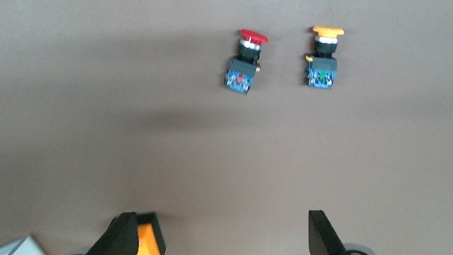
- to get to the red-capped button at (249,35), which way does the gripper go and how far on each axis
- Right 2.2 centimeters, up 12.8 centimeters, forward 21.3 centimeters.
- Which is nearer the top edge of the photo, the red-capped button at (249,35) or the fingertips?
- The red-capped button at (249,35).
